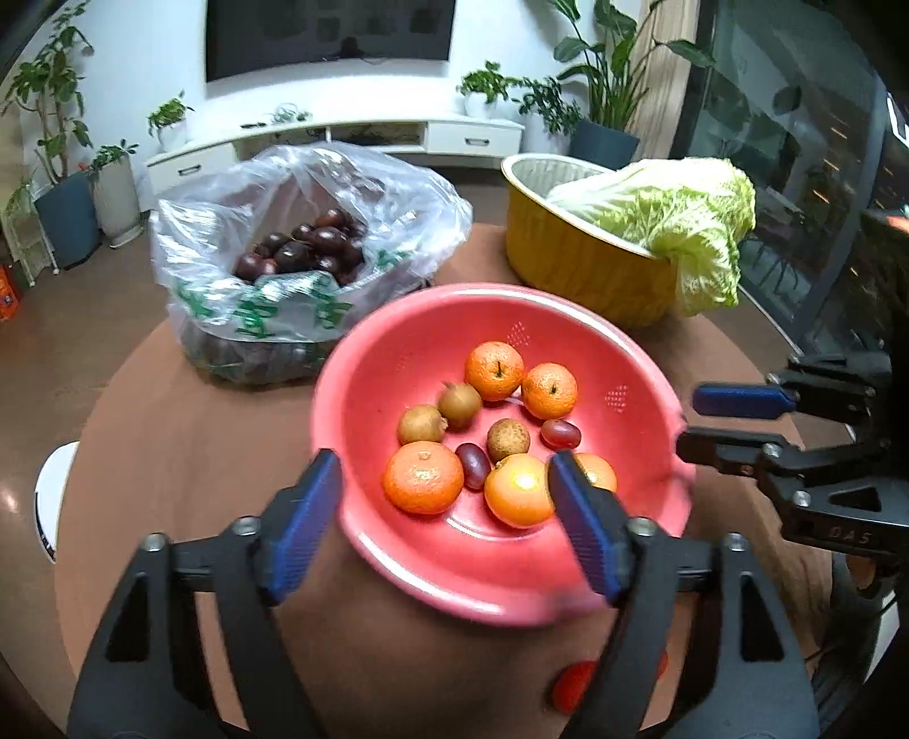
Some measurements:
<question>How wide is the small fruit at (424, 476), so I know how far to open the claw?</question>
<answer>Roughly 0.037 meters</answer>
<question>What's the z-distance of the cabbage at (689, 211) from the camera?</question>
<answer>Roughly 0.187 meters</answer>
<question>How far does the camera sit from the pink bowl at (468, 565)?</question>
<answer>Roughly 0.145 meters</answer>
